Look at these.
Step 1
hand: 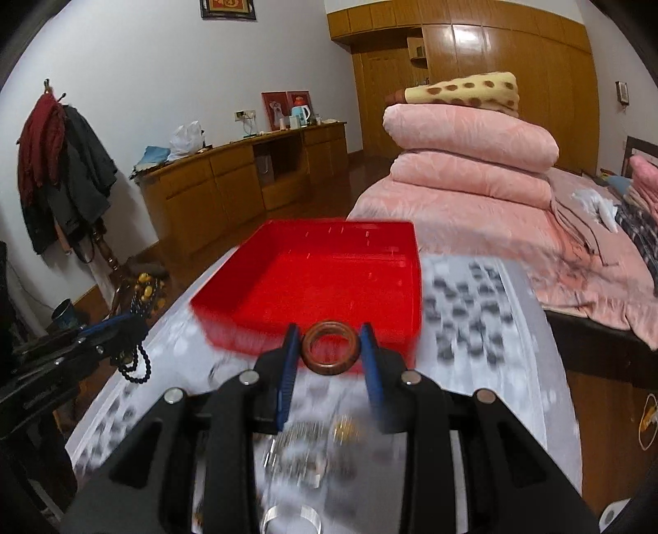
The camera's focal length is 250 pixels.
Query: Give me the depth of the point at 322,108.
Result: I'd say 275.7cm.
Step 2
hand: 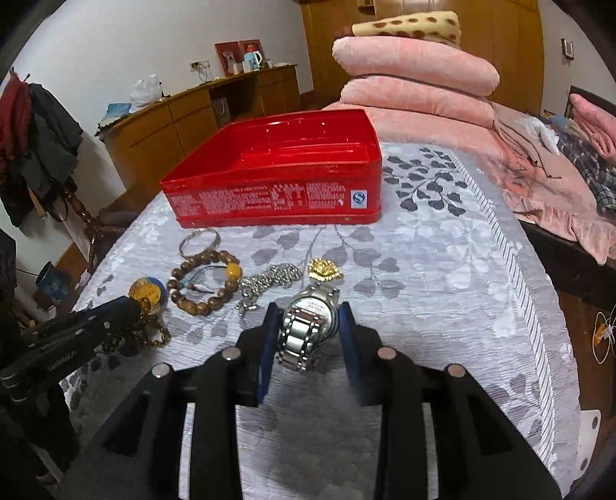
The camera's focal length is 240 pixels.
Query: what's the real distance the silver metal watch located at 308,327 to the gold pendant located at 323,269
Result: It's about 8.6cm.
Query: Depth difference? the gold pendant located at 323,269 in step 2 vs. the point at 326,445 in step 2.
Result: Depth difference is 8.9cm.
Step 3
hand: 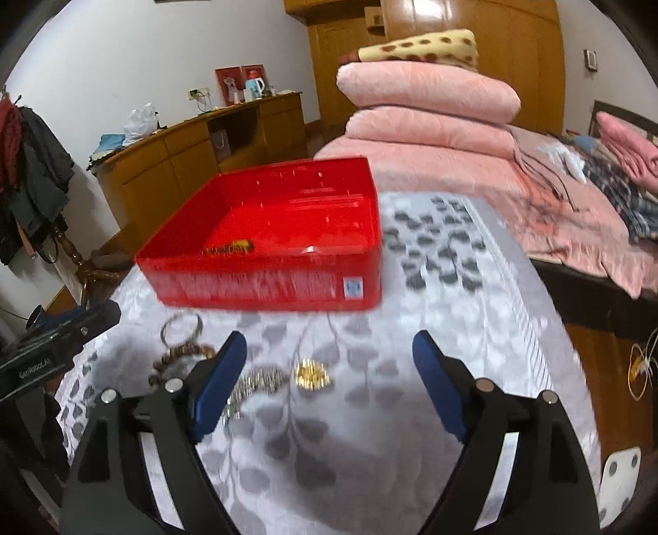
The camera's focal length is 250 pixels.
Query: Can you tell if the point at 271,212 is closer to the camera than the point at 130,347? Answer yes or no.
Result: no
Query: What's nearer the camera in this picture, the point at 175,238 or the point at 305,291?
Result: That would be the point at 305,291.
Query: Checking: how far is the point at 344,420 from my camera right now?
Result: About 14.6cm.
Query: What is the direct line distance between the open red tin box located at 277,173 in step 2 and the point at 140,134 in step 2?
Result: I'd say 149.3cm.
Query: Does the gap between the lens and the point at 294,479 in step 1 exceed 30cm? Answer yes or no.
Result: no
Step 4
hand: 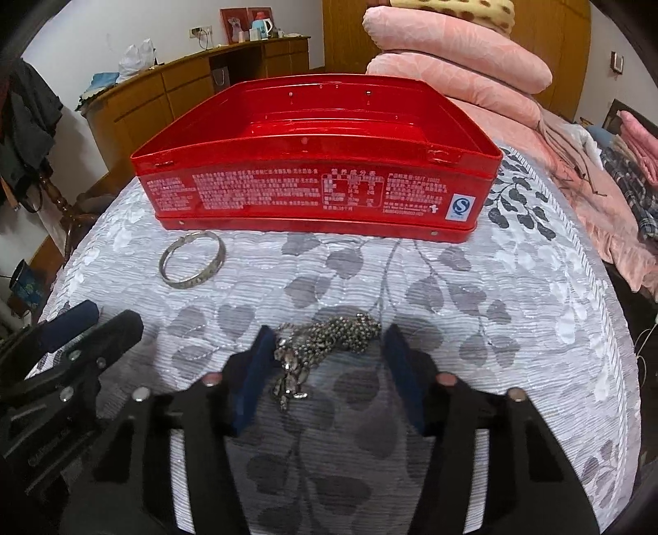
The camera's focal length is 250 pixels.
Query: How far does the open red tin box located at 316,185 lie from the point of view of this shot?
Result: About 13.3cm from the camera.
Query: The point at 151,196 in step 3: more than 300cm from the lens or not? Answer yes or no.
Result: no
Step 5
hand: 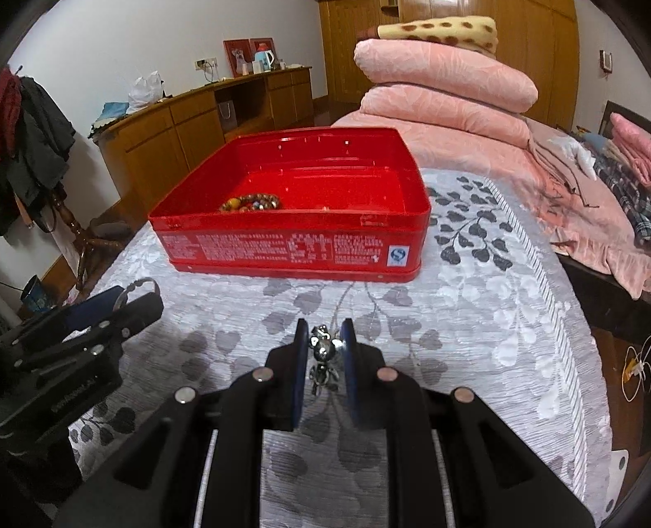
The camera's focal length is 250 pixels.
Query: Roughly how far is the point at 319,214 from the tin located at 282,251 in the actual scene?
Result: approx 4.6cm
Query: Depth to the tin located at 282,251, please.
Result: Maybe 19.2cm.
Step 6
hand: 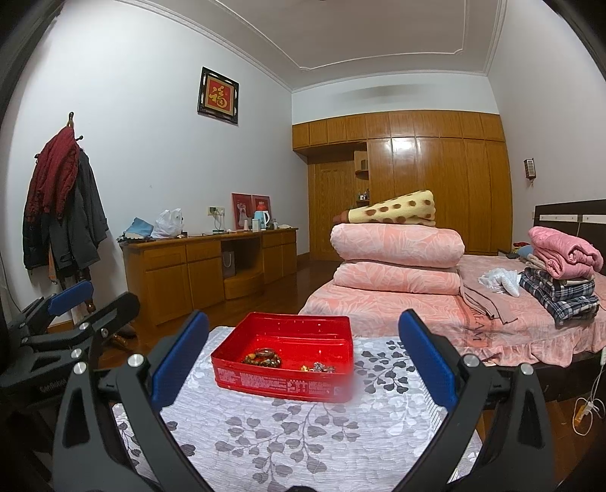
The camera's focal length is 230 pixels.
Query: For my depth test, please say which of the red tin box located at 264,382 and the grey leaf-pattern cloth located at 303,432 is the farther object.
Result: That's the red tin box.
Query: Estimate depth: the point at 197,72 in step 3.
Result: 150.8cm, roughly.
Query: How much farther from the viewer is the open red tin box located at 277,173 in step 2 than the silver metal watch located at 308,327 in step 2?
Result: 9.0cm more distance.
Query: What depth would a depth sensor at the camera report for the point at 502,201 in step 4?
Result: It's about 18.8cm away.
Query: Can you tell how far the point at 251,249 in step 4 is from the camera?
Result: 15.5cm.
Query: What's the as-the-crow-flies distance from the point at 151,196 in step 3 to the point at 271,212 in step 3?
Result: approx 135.0cm
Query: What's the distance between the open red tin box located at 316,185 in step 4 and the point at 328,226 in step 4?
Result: About 3.1cm apart.
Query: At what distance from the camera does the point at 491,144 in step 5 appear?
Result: I'd say 61.4cm.
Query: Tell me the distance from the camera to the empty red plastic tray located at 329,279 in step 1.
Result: About 37.7cm from the camera.
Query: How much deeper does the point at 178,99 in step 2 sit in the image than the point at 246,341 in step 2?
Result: 110.2cm farther.
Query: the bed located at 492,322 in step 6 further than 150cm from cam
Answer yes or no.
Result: no
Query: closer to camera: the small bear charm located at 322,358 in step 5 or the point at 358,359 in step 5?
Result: The point at 358,359 in step 5, it seems.
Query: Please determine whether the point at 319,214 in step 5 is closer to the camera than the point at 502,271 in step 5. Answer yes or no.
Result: yes
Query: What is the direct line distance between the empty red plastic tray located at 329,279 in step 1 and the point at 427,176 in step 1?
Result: I'd say 63.8cm.
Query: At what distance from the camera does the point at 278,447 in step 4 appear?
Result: I'd estimate 8.7cm.
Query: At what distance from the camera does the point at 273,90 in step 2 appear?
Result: About 197.6cm from the camera.
